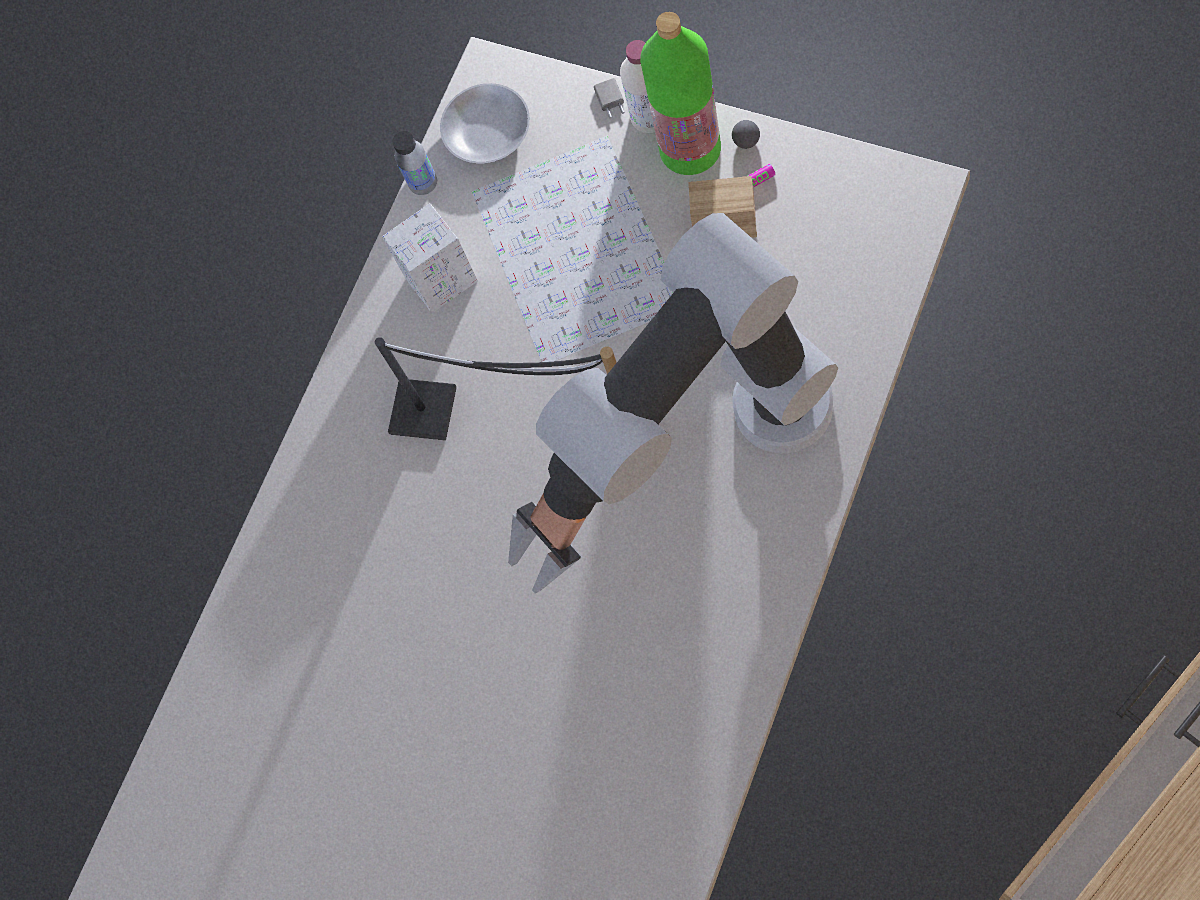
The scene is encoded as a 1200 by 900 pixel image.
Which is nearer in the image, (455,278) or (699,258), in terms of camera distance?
(699,258)

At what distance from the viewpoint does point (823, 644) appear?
2.894 metres

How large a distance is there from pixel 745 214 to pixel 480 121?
44.2 cm

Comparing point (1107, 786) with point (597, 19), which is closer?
point (1107, 786)

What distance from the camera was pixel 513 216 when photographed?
2.455 m

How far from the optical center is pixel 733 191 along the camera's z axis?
7.656 feet

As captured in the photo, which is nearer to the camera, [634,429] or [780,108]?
[634,429]

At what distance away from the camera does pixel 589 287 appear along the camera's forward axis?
7.874 ft

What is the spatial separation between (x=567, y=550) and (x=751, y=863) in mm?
1026

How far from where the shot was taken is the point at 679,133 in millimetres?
2333

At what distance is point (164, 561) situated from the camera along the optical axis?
3.111 meters

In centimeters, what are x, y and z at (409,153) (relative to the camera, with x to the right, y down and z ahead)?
(-26.3, -41.0, 239.3)

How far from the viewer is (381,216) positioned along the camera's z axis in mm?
3295

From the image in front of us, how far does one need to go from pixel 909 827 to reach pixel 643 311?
0.989 meters

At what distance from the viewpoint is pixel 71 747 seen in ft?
9.890

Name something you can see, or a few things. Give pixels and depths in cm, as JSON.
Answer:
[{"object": "bottle", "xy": [414, 164], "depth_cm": 241.1}, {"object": "box", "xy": [430, 258], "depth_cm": 230.2}]

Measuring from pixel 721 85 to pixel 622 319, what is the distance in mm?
1068

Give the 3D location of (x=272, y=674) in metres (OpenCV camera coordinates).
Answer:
(-0.429, 0.294, 2.270)
